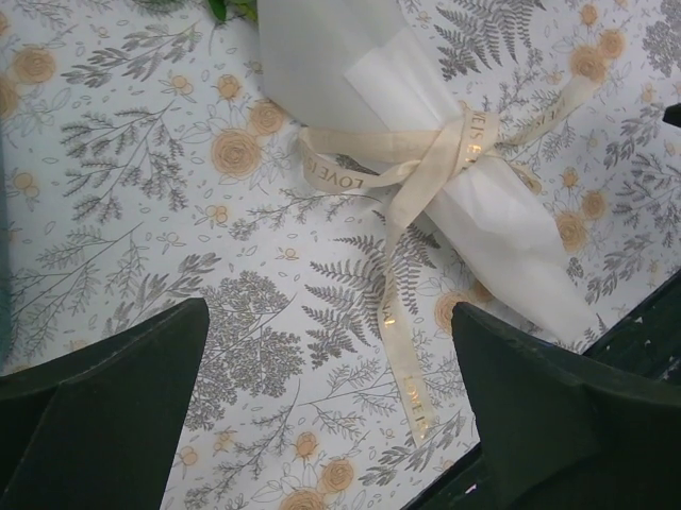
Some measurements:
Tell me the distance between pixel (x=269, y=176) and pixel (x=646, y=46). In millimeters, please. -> 428 mm
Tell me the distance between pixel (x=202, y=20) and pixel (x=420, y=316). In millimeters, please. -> 311 mm
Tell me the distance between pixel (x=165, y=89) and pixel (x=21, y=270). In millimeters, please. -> 175 mm
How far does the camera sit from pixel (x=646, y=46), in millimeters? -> 440 mm
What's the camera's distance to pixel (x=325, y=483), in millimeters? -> 350 mm
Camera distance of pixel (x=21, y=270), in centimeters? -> 30.5 cm
